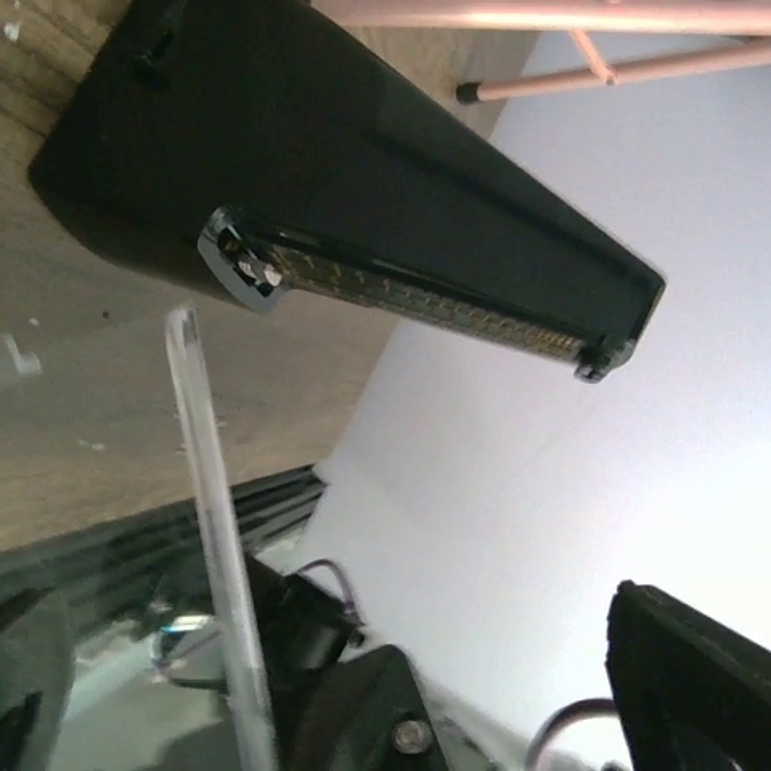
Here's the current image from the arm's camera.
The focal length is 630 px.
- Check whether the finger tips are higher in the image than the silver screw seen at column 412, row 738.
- Yes
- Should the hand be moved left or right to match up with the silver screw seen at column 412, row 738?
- Right
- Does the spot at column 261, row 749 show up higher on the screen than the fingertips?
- No
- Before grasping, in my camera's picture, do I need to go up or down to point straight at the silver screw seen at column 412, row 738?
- Down
